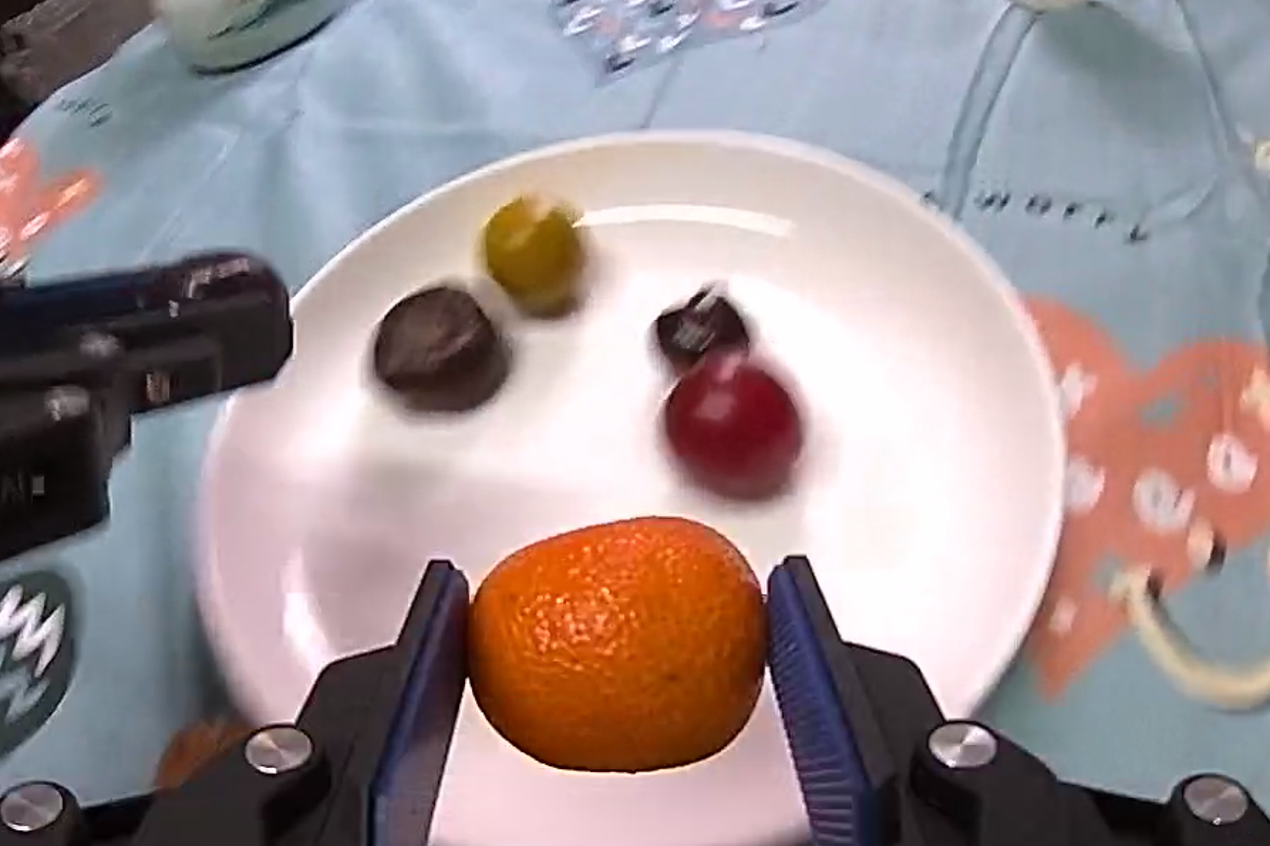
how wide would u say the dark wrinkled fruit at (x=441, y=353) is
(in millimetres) Approximately 40 millimeters
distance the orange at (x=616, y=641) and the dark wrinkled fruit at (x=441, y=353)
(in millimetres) Approximately 188 millimeters
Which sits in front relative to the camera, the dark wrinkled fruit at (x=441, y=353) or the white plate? The white plate
